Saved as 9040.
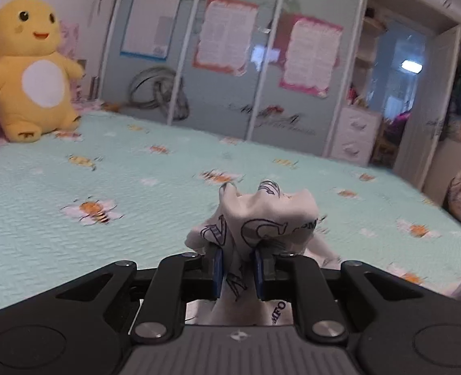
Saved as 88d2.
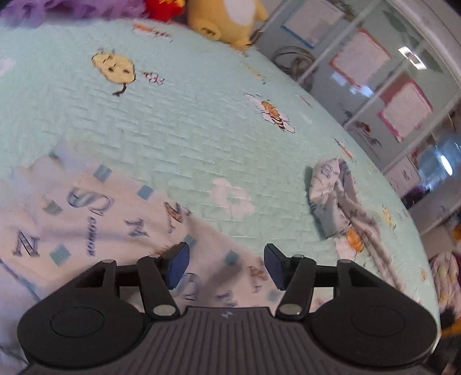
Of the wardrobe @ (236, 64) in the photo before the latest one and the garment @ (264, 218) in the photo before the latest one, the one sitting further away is the wardrobe.
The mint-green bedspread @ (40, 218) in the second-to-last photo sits 0.53 meters from the camera.
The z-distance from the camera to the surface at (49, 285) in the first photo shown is 0.39 meters.
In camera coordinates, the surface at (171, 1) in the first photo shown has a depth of 2.00 meters.
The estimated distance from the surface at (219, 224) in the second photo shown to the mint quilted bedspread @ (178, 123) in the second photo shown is 0.13 meters.
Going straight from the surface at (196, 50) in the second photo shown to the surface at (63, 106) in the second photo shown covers 0.44 meters.
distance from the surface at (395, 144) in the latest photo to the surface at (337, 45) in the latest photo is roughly 1.16 meters
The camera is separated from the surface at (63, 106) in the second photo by 0.15 meters.
